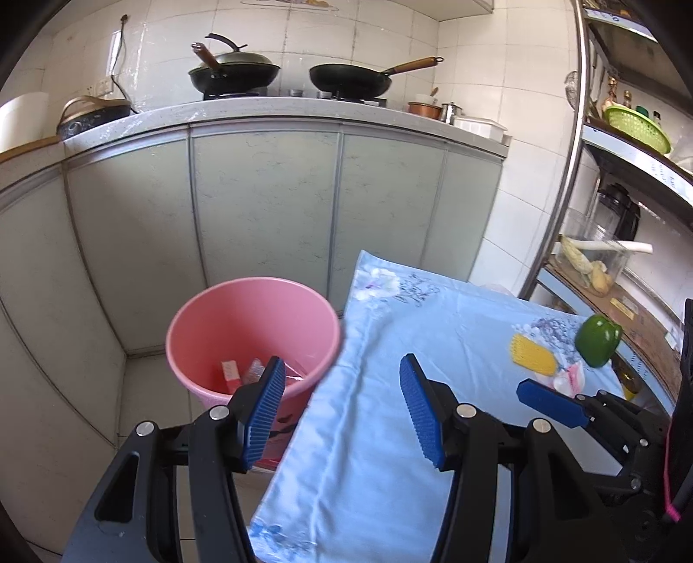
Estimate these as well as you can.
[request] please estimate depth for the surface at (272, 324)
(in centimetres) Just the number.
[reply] 43.6
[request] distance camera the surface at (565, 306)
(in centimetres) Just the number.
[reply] 49.5
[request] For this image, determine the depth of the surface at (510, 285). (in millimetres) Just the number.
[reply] 1054
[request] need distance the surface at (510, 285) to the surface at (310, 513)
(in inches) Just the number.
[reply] 47.7
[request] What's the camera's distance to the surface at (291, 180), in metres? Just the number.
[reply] 0.657
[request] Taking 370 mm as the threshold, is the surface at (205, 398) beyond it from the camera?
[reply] No.
